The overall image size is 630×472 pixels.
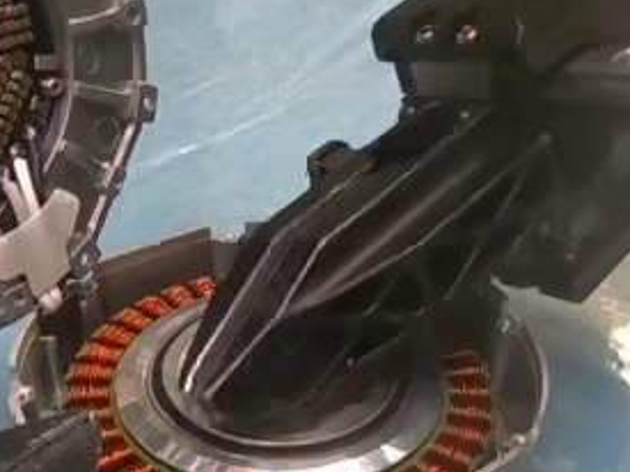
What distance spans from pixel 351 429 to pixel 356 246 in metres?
0.031

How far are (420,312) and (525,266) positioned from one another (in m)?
0.028

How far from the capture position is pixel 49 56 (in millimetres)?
169

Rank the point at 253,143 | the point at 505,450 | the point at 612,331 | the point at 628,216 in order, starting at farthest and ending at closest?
1. the point at 253,143
2. the point at 612,331
3. the point at 628,216
4. the point at 505,450

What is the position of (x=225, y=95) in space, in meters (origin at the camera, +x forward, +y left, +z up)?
(0.377, 0.036, 0.056)

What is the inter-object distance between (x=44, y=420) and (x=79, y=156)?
0.303 ft

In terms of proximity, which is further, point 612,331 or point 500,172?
point 612,331

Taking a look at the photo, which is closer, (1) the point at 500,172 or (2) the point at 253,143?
(1) the point at 500,172

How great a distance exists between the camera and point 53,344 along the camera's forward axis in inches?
6.65

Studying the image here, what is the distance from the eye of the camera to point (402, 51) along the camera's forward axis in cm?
17.1

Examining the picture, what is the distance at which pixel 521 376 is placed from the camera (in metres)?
0.160

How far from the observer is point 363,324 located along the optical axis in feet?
0.496

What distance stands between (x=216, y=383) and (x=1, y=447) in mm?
66

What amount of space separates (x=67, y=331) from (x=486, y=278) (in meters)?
0.080

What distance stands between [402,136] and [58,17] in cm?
6.6

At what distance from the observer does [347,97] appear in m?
0.379

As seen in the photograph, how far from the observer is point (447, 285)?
0.156 metres

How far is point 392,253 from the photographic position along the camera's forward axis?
0.491 ft

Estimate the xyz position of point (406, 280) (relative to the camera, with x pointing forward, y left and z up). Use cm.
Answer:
(15.3, -1.5, -0.8)

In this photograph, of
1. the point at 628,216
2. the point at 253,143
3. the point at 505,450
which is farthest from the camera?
the point at 253,143

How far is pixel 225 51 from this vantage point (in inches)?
16.68

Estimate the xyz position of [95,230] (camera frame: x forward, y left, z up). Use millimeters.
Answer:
(180, 43, 1)
